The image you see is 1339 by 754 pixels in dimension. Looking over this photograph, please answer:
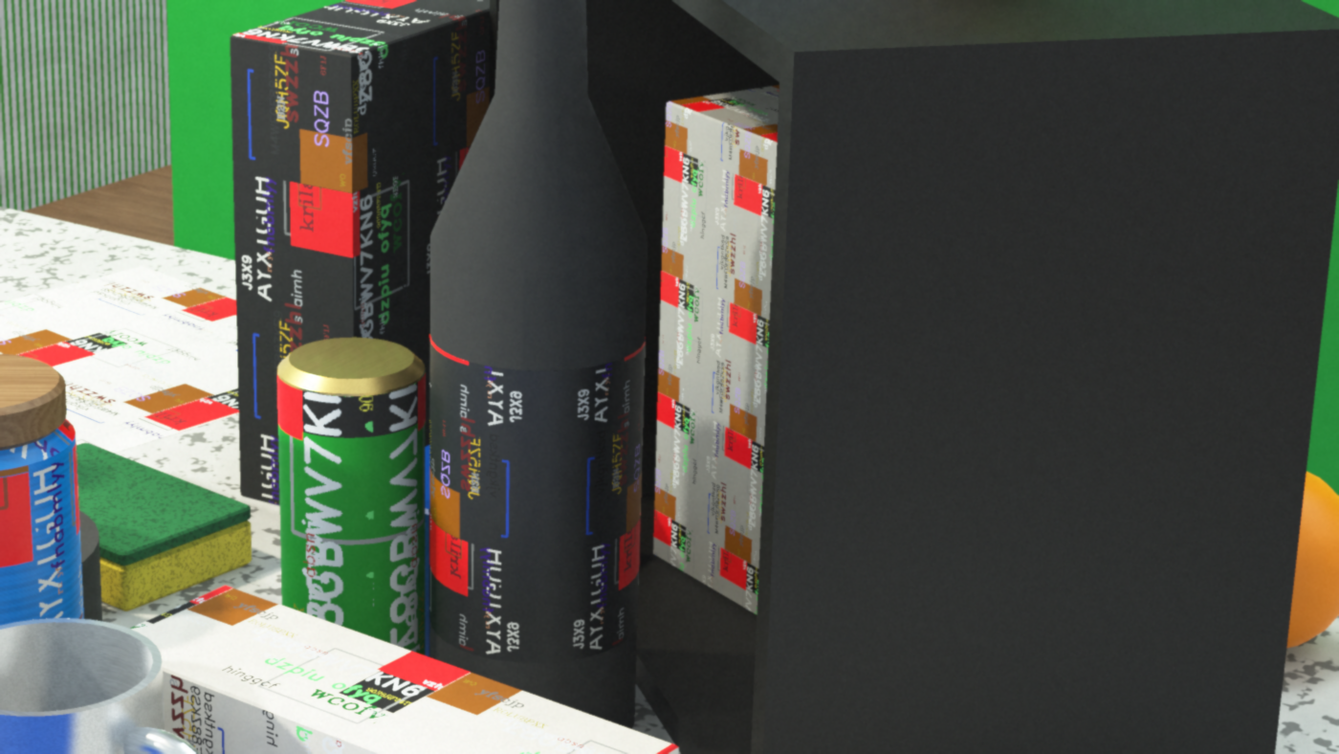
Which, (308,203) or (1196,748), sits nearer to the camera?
(1196,748)

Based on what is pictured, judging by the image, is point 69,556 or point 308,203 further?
point 308,203

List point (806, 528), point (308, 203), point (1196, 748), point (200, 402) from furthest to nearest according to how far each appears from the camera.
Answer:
point (200, 402), point (308, 203), point (1196, 748), point (806, 528)

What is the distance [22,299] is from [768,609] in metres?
0.69

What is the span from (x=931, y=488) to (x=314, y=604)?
0.807 ft

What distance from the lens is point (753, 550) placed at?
113.4 centimetres

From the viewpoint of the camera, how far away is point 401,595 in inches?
41.73

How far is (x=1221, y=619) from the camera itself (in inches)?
39.06

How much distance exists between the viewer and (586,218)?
987 millimetres

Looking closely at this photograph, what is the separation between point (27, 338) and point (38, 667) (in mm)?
540

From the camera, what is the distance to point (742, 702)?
1.07m

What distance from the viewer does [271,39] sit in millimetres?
1198

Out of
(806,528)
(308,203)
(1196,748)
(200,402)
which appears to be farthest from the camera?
(200,402)

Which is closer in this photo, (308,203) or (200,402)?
(308,203)

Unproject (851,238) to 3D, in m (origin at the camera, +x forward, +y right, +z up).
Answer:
(0.904, 0.057, 0.043)

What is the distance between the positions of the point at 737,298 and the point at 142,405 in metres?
0.38

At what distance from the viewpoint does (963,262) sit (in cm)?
91.8

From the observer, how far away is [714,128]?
3.627 feet

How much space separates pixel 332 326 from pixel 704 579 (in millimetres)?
194

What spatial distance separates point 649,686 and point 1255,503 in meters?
0.24

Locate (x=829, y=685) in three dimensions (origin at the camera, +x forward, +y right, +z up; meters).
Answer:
(0.956, 0.053, -0.101)

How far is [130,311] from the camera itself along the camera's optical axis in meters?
1.50

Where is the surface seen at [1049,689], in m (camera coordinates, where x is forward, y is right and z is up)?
(0.982, 0.128, -0.105)
